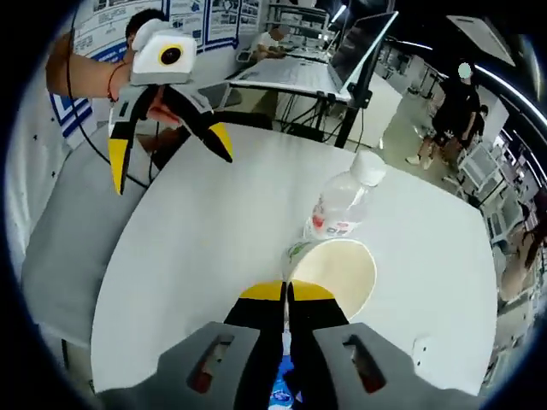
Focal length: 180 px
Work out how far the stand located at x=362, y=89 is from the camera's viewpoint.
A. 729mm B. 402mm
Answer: B
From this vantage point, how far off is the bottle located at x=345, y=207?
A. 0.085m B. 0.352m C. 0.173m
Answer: C
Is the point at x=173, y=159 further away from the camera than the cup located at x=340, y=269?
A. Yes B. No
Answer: A
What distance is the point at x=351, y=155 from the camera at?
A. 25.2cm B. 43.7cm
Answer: B
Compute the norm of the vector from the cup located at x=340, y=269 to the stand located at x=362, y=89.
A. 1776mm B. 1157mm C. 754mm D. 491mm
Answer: D
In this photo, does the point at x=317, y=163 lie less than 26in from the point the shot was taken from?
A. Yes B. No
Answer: A
